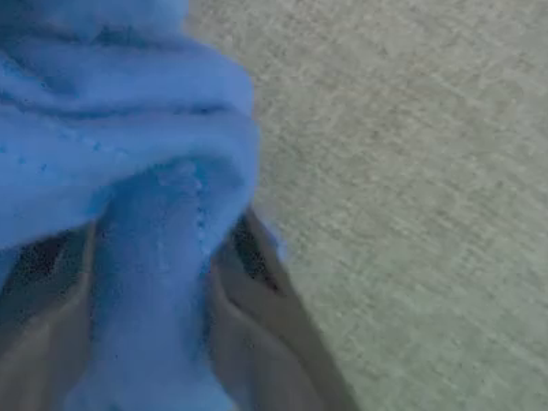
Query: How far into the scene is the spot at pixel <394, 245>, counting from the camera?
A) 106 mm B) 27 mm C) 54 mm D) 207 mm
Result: A)
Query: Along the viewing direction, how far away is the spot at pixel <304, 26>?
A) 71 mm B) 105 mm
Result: B)
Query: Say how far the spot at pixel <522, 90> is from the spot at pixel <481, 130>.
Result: 9 mm
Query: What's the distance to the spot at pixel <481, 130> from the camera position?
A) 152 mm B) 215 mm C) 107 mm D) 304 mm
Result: C)
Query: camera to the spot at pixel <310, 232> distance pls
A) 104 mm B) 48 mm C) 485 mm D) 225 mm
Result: A)
